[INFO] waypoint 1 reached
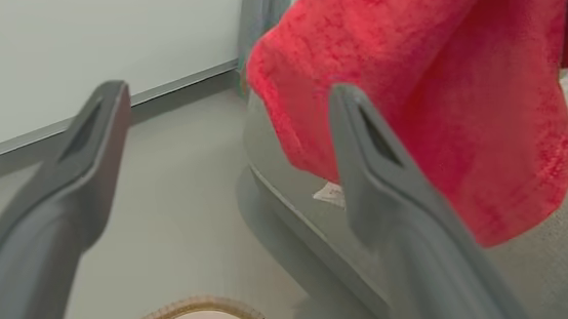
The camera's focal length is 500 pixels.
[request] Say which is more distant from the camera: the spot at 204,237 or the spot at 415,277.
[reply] the spot at 204,237
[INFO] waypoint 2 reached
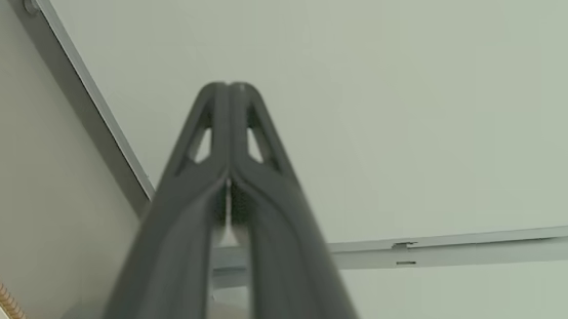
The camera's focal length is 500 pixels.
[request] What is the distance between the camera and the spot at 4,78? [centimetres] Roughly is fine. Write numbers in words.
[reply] sixty-six centimetres
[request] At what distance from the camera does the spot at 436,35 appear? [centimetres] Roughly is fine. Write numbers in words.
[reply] sixty-six centimetres
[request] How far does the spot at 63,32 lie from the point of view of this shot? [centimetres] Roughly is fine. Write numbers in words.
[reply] sixty-eight centimetres
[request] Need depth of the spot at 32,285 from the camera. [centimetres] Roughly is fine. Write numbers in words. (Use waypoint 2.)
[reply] sixty-nine centimetres
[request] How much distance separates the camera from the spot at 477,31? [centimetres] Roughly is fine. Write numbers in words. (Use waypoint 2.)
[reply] sixty-five centimetres
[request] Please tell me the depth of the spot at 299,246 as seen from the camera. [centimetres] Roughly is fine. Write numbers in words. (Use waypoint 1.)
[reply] seventy-two centimetres
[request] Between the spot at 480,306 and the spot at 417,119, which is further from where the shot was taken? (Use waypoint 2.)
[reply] the spot at 480,306
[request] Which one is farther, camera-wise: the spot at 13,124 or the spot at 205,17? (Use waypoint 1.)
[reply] the spot at 205,17
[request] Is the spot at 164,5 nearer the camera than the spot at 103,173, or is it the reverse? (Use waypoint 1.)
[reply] the spot at 103,173
